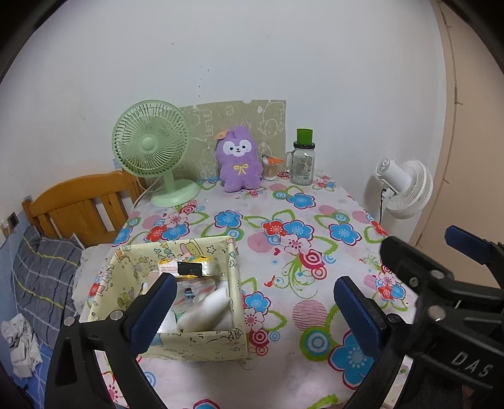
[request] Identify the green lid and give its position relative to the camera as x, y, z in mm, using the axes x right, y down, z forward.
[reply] (160, -261, 546)
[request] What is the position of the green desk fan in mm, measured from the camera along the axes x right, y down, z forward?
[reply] (-250, -210, 392)
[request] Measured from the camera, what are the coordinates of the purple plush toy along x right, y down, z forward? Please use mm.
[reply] (-53, -216, 580)
